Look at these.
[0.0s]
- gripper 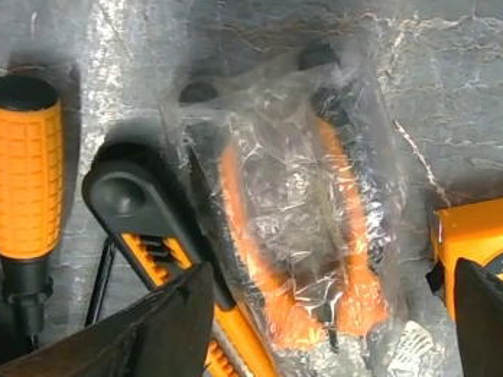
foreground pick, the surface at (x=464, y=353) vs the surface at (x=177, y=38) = The surface at (x=464, y=353)
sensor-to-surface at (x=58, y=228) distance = 19.2 centimetres
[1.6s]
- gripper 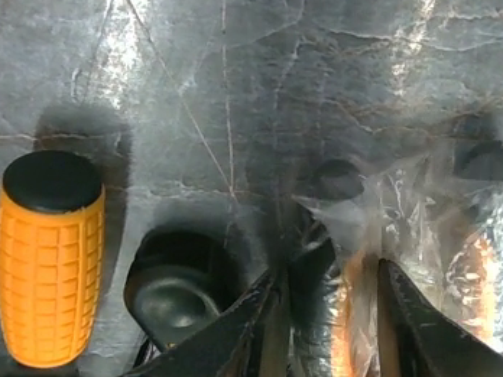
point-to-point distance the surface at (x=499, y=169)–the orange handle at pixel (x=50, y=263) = 9.9 centimetres
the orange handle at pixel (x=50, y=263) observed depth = 12.2 centimetres
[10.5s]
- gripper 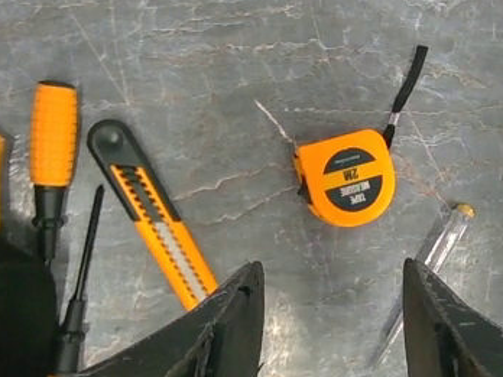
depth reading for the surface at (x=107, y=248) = 34.3 centimetres
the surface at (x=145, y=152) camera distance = 34.6 centimetres
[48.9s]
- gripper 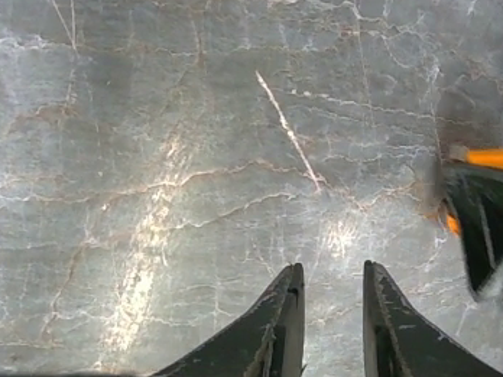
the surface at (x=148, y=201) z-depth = 25.6 centimetres
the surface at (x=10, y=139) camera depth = 23.0 centimetres
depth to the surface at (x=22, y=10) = 22.0 centimetres
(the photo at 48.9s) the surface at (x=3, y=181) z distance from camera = 23.3 centimetres
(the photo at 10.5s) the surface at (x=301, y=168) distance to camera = 35.1 centimetres
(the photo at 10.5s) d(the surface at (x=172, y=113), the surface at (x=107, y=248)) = 8.8 centimetres
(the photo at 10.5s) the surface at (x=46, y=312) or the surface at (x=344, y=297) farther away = The surface at (x=344, y=297)
